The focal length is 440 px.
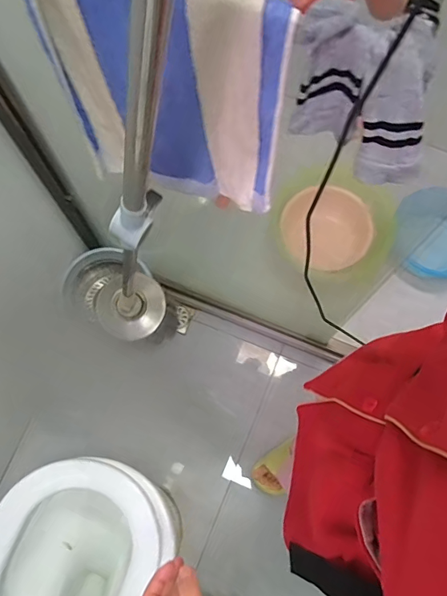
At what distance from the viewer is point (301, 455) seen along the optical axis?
18.75 inches

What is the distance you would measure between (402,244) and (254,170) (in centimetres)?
93.9

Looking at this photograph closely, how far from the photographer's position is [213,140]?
1.846ft

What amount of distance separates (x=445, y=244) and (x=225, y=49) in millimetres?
1096

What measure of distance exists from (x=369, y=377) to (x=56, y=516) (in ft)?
2.77

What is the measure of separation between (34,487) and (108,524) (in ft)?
0.82

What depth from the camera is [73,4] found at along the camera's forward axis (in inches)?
18.32

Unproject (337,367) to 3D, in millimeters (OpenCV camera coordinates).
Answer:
(139, 87, 522)

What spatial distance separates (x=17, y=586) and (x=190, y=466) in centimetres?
51.5

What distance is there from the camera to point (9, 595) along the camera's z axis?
34.49 inches

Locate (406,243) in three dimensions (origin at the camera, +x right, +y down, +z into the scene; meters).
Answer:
(0.562, -0.156, 1.365)

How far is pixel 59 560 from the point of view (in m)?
0.95

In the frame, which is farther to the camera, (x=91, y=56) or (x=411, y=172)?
(x=91, y=56)

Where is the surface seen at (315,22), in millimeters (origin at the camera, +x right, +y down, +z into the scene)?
(72, -210, 373)

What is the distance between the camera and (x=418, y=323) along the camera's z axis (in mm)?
1392

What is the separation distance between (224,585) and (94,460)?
1.942 feet

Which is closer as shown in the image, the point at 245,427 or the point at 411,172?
the point at 411,172

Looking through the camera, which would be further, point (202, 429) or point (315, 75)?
point (202, 429)

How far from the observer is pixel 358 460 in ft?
1.26

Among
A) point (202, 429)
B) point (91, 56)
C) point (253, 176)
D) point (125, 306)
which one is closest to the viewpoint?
point (91, 56)

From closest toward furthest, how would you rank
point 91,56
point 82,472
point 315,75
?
point 315,75
point 91,56
point 82,472

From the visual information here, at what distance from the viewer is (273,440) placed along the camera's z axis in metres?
1.29

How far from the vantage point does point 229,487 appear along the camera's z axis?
1.24 meters
